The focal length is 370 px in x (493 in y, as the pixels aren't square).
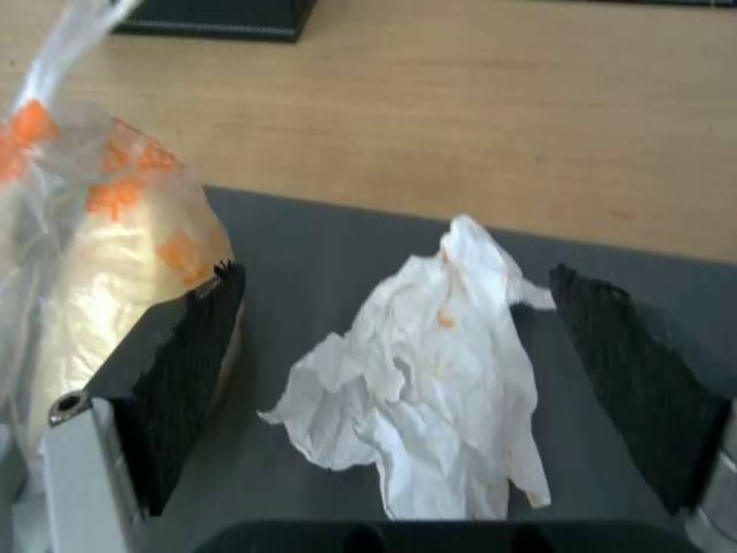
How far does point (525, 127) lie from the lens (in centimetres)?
26.4

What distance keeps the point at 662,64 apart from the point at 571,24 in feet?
0.272

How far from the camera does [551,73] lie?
1.000ft

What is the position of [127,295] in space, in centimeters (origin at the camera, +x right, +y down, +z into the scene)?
(-7.2, 0.4, 11.1)

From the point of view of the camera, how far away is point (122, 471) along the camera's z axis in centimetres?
6.8

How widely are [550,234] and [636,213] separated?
0.057 metres

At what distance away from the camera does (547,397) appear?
157 mm

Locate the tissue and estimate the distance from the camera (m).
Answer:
(430, 392), 0.137 m

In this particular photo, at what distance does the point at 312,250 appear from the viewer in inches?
7.84

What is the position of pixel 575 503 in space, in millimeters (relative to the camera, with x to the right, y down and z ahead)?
(76, 63, 136)

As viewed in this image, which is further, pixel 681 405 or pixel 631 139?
pixel 631 139

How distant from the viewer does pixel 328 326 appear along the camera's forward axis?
0.173 metres

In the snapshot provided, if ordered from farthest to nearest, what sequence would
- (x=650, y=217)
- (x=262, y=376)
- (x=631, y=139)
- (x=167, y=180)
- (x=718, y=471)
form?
1. (x=631, y=139)
2. (x=650, y=217)
3. (x=262, y=376)
4. (x=167, y=180)
5. (x=718, y=471)

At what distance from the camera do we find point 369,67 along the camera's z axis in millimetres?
313

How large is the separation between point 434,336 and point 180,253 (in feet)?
0.300

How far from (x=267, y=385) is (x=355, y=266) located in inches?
2.48

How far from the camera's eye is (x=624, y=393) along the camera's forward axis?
0.090 m

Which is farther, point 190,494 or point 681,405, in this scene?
point 190,494
